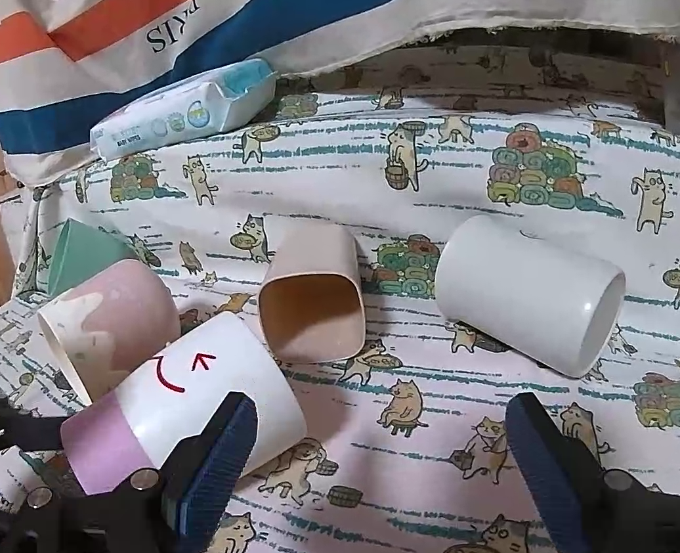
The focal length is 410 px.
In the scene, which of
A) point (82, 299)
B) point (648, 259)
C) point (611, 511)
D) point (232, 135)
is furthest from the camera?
point (232, 135)

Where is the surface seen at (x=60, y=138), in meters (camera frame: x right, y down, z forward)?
(-0.372, -0.182, 0.413)

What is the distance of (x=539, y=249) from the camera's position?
225 mm

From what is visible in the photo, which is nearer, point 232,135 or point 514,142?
point 514,142

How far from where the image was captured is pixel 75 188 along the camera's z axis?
424 mm

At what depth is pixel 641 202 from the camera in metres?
0.239

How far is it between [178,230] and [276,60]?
20.5 cm

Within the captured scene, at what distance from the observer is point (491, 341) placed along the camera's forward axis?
0.892 ft

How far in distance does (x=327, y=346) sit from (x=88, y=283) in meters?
0.181

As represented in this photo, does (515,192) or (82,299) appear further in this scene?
(515,192)

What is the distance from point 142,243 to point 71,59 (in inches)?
11.22

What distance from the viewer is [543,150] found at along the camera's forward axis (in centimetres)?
25.6

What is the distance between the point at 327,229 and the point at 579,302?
199 millimetres

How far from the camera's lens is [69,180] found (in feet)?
1.402

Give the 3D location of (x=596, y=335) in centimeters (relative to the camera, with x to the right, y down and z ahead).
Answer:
(15.6, 3.6, 20.8)

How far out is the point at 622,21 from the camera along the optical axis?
20.9 cm

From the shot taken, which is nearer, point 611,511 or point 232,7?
point 611,511

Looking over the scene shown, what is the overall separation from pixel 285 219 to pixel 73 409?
0.796ft

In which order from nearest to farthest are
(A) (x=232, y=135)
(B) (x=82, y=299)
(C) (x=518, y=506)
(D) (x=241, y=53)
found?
(C) (x=518, y=506), (B) (x=82, y=299), (A) (x=232, y=135), (D) (x=241, y=53)

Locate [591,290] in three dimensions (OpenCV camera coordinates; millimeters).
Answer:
(138, 7, 191)

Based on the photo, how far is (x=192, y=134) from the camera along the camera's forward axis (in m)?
0.355

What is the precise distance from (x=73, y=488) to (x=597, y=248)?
15.86 inches

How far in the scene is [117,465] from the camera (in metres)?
0.141
